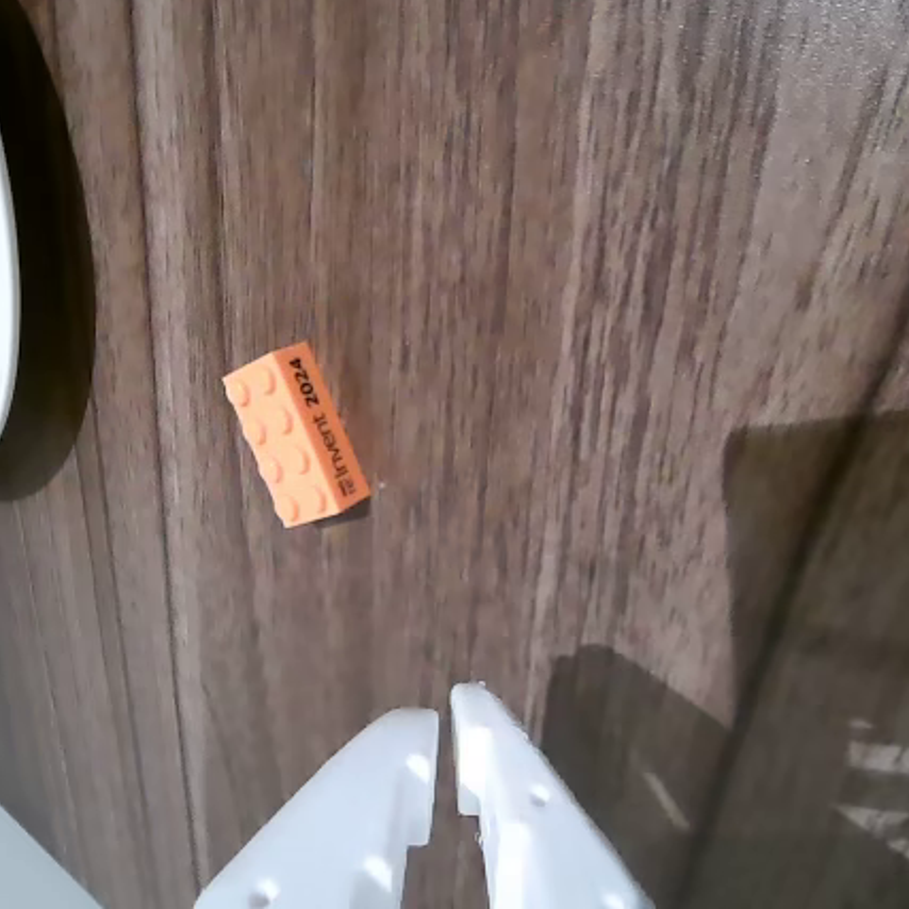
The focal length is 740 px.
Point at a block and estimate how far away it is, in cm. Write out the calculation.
Location: (277, 392)
Opposite edges: (262, 356), (328, 515)
Apparent size = sqrt((328 - 262)^2 + (515 - 356)^2) = 172 px
Physical size ≈ 3.6 cm
Depth = focal length * physical size / apparent size = 740 * 3.6 / 172 = 15.5 cm
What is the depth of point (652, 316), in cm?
11.2
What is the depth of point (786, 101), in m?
0.095
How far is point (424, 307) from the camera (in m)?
0.137
